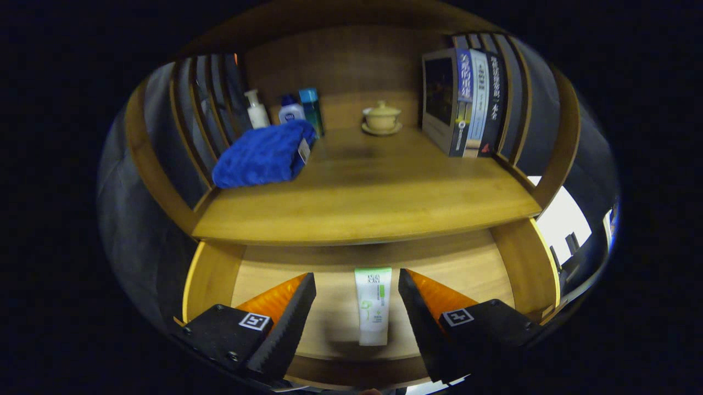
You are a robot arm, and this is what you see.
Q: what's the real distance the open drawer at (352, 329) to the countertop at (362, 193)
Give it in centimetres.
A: Approx. 21.6 centimetres
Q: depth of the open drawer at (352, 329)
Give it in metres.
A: Approx. 0.191 metres
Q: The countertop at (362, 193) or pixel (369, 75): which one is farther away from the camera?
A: Pixel (369, 75)
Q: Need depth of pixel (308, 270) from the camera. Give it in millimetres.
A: Approx. 265 millimetres
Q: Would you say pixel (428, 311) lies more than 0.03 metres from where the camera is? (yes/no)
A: Yes
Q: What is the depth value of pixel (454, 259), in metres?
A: Approx. 0.259 metres
